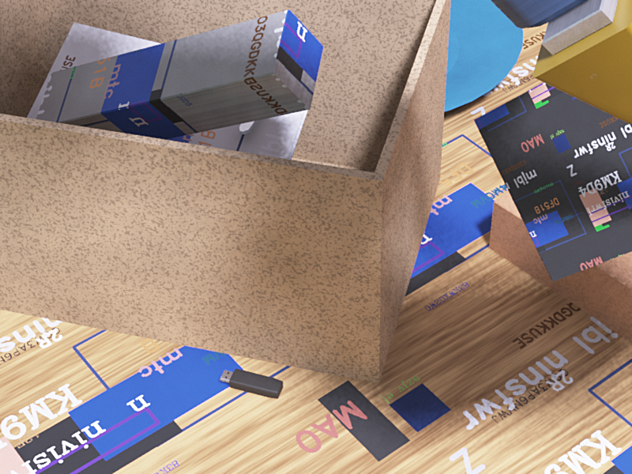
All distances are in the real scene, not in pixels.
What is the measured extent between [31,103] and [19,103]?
20mm

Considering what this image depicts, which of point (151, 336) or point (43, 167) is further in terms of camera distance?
point (151, 336)

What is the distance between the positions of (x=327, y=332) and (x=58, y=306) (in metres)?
0.185

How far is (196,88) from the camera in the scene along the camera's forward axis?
0.684 metres

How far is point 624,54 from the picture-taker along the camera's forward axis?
0.355 meters

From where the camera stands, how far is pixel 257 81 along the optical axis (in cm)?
66.4

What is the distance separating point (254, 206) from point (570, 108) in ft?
0.901

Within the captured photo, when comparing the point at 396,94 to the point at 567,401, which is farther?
the point at 396,94

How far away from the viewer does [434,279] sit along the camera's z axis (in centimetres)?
82.8

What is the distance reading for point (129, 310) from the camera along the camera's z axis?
2.562 feet

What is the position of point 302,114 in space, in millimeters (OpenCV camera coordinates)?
(-9, -83, 815)

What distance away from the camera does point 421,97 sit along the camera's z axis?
0.736 metres

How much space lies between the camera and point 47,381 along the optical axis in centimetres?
77.2

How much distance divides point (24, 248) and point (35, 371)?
8.0 centimetres

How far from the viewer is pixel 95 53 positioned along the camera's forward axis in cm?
83.0

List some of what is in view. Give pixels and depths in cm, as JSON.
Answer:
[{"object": "box", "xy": [193, 81], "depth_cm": 68.9}]

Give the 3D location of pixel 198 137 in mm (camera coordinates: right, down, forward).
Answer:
(-77, -65, 798)

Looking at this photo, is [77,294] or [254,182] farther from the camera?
[77,294]
